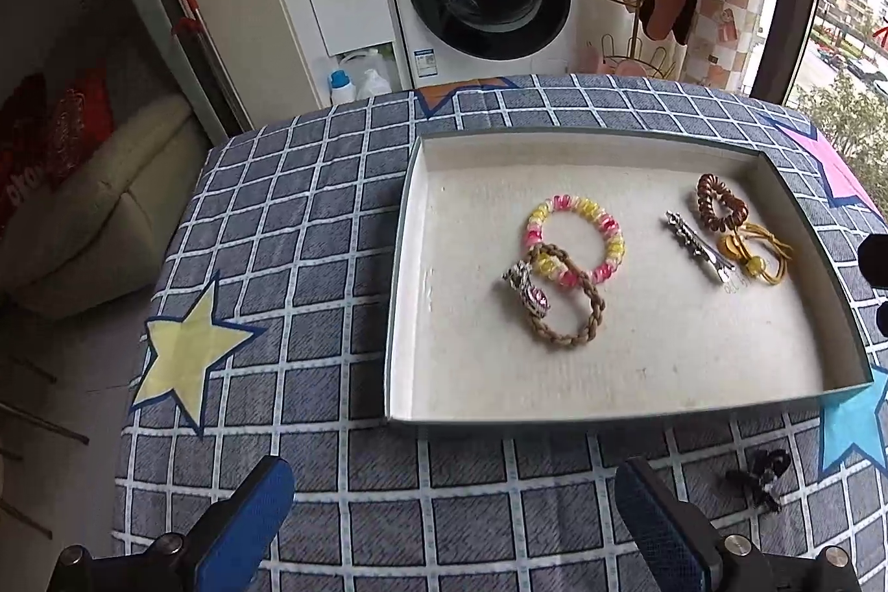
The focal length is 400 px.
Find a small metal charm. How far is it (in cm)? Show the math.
Position in the image: (519, 275)
Edge pixels: (512, 266), (547, 312)
Size in the image = √((547 - 512)² + (312 - 266)²) = 58 px
Actual size ≈ 3.2 cm
Depth = focal length · actual size / size in the image = 400 · 3.2 / 58 = 22.1 cm
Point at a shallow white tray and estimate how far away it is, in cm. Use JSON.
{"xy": [677, 343], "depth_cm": 20.1}
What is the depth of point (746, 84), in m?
0.788
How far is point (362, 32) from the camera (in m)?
0.997
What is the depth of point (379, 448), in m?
0.199
